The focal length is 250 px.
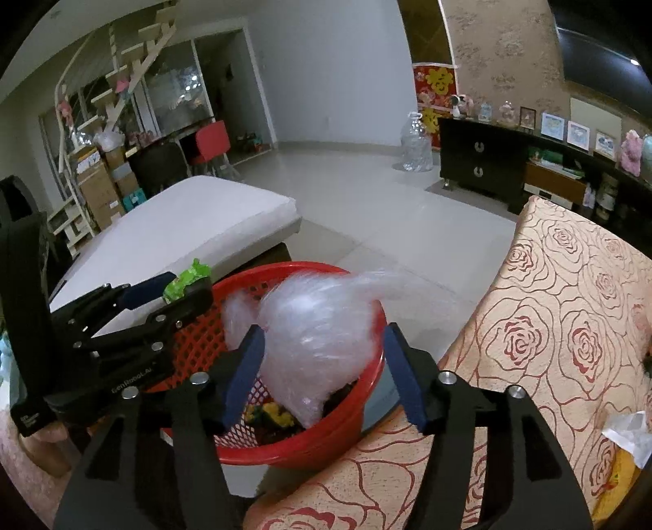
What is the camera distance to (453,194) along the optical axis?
4.142ft

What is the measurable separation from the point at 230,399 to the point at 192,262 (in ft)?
1.354

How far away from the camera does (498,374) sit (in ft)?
0.574

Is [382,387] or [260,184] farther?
[260,184]

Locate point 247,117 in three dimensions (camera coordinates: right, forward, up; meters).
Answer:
(-1.259, 3.468, 2.491)

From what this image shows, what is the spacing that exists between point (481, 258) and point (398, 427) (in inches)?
35.45

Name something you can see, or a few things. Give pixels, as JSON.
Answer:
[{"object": "blurred clear plastic bag", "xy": [318, 330]}]

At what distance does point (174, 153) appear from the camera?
5.732 ft

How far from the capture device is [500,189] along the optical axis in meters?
1.028

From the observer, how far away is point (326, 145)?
2.579 meters

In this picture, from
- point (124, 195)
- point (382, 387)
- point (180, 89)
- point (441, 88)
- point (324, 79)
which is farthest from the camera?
point (180, 89)

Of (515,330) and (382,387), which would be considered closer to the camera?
(515,330)

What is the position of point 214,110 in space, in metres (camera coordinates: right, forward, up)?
(-2.048, 3.721, 2.963)

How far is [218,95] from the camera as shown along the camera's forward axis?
141.32 inches

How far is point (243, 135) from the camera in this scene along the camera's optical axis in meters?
3.764

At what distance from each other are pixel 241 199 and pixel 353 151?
2.076 meters

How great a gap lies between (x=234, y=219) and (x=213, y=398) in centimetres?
45.5

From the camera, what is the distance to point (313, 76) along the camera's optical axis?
81.47 inches
